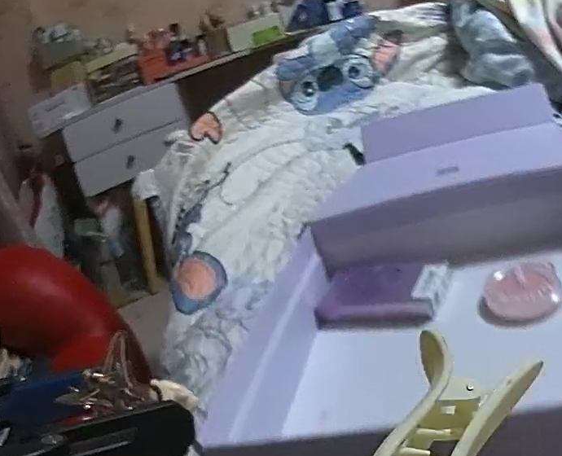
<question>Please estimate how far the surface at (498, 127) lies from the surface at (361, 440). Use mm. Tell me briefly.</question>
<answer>Roughly 451 mm in a straight line.</answer>
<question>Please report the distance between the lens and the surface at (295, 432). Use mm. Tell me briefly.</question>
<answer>Around 270 mm.</answer>
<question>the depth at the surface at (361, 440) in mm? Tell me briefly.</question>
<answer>I'd estimate 176 mm.</answer>
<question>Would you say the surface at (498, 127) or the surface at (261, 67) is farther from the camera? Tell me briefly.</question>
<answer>The surface at (261, 67), by depth.</answer>
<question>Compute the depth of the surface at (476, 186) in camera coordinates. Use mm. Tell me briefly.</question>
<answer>I'd estimate 339 mm.</answer>
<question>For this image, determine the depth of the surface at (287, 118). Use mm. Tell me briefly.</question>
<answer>Depth: 835 mm.</answer>
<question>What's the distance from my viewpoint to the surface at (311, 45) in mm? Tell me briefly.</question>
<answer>The surface at (311, 45) sits about 851 mm away.</answer>
